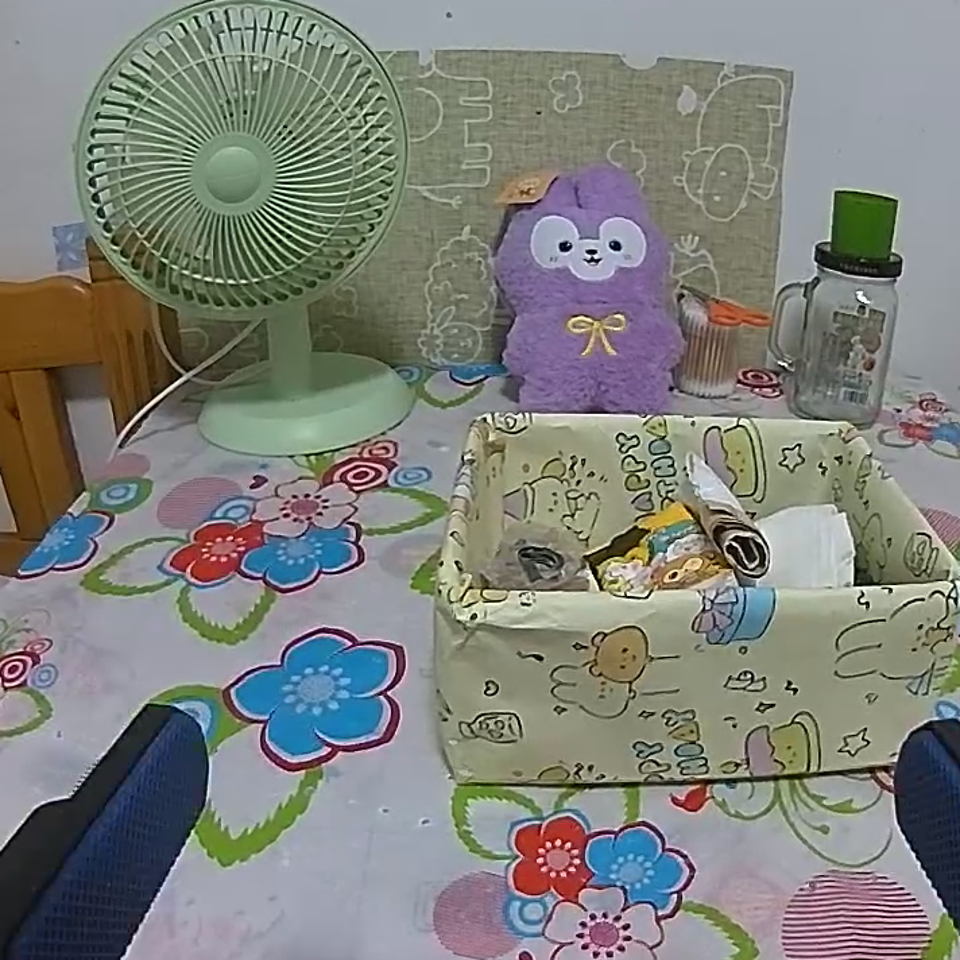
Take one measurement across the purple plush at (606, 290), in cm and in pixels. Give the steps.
Physical size ~ 12.9 cm
Edges: (507, 300), (669, 284)
Size in pixels = sqrt((669 - 507)**2 + (300 - 284)**2) = 163 px
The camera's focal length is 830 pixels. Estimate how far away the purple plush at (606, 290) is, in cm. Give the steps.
Distance = focal length * physical size / size in pixels = 830 * 12.9 / 163 = 65.7 cm
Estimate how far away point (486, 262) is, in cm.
72.3
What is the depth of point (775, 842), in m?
0.295
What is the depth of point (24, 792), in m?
0.293
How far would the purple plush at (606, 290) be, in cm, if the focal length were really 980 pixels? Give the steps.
Distance = focal length * physical size / size in pixels = 980 * 12.9 / 163 = 77.6 cm
